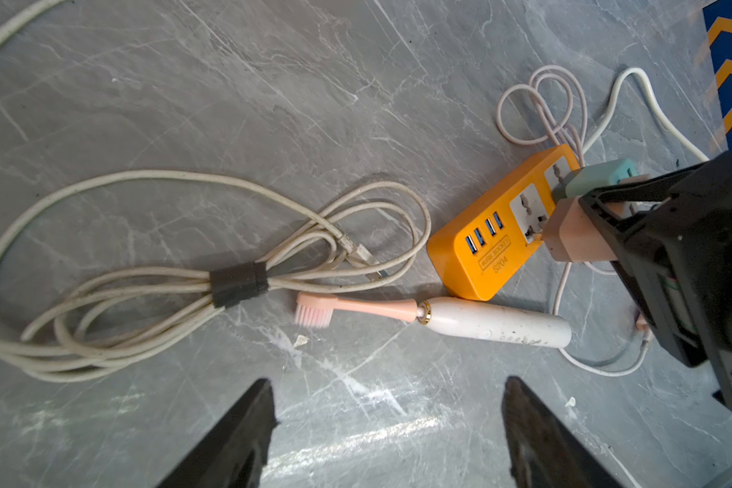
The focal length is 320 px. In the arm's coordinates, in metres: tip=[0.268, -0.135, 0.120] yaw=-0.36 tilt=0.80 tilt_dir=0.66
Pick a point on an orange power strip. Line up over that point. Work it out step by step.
Orange power strip: at (478, 249)
Spot straight below the gripper: (302, 337)
Offset right in the image ≈ 0.109 m
Offset up in the image ≈ 0.050 m
Image right, in the arm's axes = (cos(yaw), sin(yaw)) = (cos(-0.36), sin(-0.36)) = (0.936, -0.352)
Image up, in the arm's axes = (-sin(yaw), cos(yaw)) = (0.352, 0.936)
Move = offset right × image right + offset up × image up = 0.109 × (0.936, -0.352) + 0.050 × (0.352, 0.936) = (0.120, 0.008) m
Goal = tip + move = (0.268, -0.135) + (0.120, 0.008) = (0.388, -0.127) m
Distance to move = √(0.120² + 0.008²) = 0.120 m
Lined up before the move (within 0.02 m)? 0.120 ≥ 0.02, so no
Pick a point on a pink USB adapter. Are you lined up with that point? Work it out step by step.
Pink USB adapter: at (569, 232)
Spot straight below the gripper: (302, 337)
Offset right in the image ≈ 0.163 m
Offset up in the image ≈ 0.060 m
Image right, in the arm's axes = (cos(yaw), sin(yaw)) = (cos(-0.36), sin(-0.36)) = (0.936, -0.352)
Image up, in the arm's axes = (-sin(yaw), cos(yaw)) = (0.352, 0.936)
Move = offset right × image right + offset up × image up = 0.163 × (0.936, -0.352) + 0.060 × (0.352, 0.936) = (0.174, -0.001) m
Goal = tip + move = (0.268, -0.135) + (0.174, -0.001) = (0.442, -0.136) m
Distance to move = √(0.174² + (-0.001)²) = 0.174 m
Lined up (within 0.02 m)? 0.174 ≥ 0.02, so no
